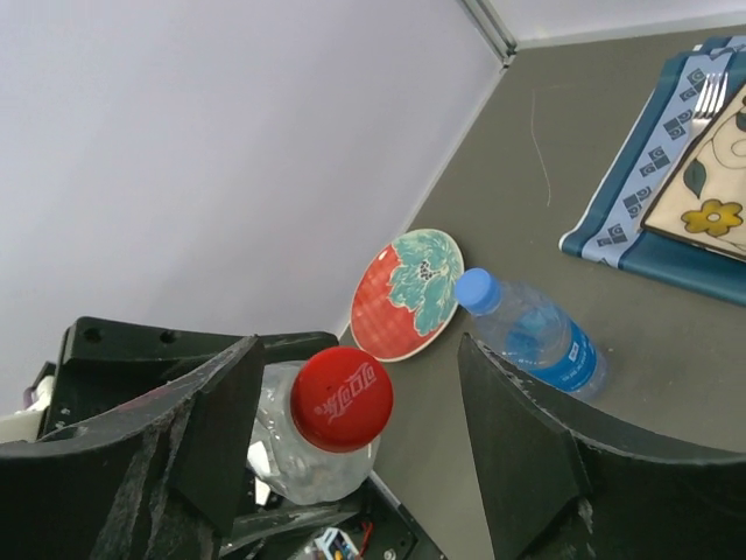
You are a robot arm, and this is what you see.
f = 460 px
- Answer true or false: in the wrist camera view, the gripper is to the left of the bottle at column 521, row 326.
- true
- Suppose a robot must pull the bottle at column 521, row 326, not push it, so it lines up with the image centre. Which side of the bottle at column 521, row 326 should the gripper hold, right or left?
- left
